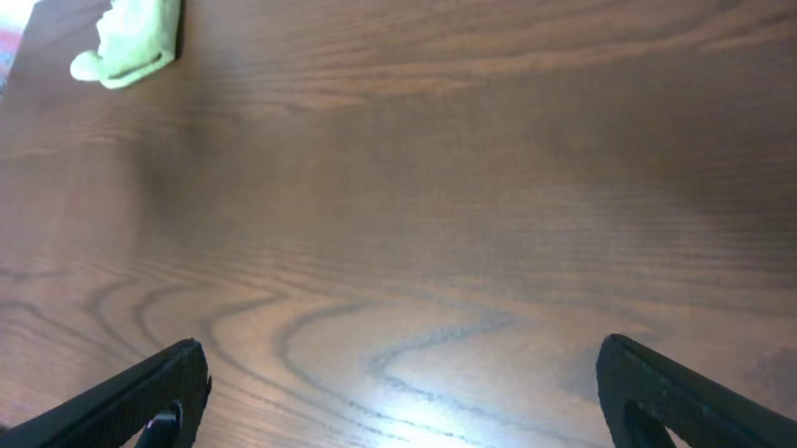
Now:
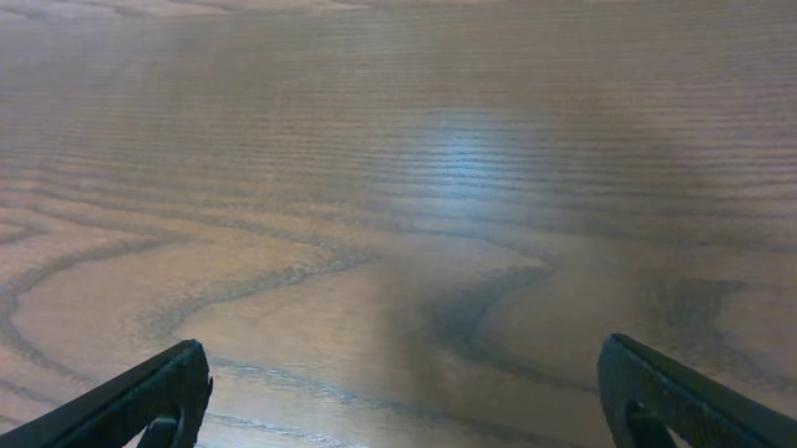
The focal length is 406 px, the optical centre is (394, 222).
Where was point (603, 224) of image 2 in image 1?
[706, 296]
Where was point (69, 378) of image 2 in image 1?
[328, 394]
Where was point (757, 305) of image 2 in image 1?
out of view
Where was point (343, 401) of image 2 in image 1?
[502, 423]
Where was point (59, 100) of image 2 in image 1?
[268, 192]
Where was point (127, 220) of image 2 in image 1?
[336, 288]
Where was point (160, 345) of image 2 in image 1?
[377, 377]
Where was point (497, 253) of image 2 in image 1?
[610, 319]
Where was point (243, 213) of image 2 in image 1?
[413, 283]
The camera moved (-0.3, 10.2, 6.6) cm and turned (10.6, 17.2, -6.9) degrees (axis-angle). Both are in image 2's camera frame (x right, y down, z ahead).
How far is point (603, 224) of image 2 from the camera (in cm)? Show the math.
Same point in image 1: (706, 296)
Lens distortion: small
With the camera's turn undone = (706, 296) rotated by (-10.6, -17.2, 6.9) degrees = (542, 386)
Parallax in y = 386 - 224 = 162 px
Pixels from centre = 386 - 222 = 164 px
Depth = (focal length · move down - pixels from centre · move ahead) / parallax = (406 · 10.2 - 164 · 6.6) / 162 = (4141.2 - 1082.4) / 162 = 3058.8 / 162 = 18.9 cm
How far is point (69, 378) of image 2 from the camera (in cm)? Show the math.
Same point in image 1: (328, 394)
Lens distortion: small
With the camera's turn undone = (328, 394) rotated by (-10.6, -17.2, 6.9) degrees = (145, 500)
Parallax in y = 500 - 378 = 122 px
Pixels from centre = 500 - 222 = 278 px
Depth = (focal length · move down - pixels from centre · move ahead) / parallax = (406 · 10.2 - 278 · 6.6) / 122 = (4141.2 - 1834.8) / 122 = 2306.4 / 122 = 18.9 cm
